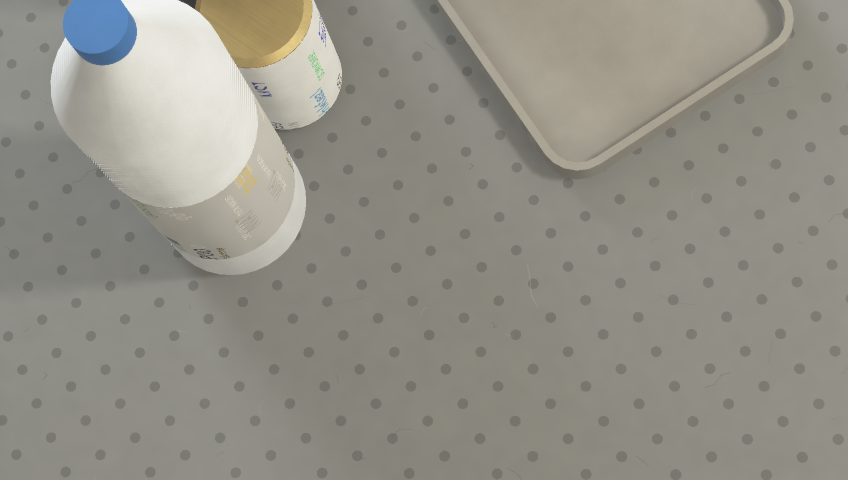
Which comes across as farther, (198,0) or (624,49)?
(624,49)

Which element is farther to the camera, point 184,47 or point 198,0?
point 198,0

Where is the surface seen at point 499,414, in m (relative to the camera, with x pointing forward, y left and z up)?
(1.112, -0.044, -0.101)

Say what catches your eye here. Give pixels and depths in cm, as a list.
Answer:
- bottle (177, 131): 91.6 cm

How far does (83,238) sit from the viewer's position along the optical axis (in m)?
1.165

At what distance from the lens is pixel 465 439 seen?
111.1 centimetres

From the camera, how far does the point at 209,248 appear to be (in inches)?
42.74

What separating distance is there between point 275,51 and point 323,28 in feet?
0.187

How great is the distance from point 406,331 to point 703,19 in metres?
0.259

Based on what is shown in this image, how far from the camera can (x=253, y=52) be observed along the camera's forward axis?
1.052 meters

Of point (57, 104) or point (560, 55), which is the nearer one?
point (57, 104)

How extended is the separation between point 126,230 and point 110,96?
280 millimetres

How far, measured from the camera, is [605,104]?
1.148 m

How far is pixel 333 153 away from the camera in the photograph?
1.162 metres

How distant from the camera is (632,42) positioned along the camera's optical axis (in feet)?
3.793

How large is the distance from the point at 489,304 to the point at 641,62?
0.172 m

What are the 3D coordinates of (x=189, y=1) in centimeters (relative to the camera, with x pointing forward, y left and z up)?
(116.9, 14.2, 14.5)

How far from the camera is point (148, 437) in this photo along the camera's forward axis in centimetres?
113.1
